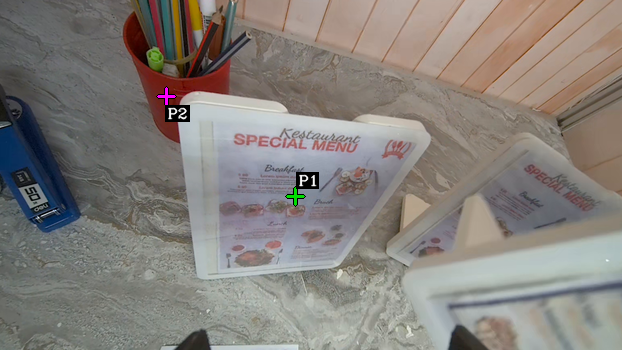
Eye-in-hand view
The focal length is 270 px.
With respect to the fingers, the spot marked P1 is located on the left.
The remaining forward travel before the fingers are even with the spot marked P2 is 0.21 m.
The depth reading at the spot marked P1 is 0.22 m.
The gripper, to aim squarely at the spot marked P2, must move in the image up.
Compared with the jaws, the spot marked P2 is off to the left.
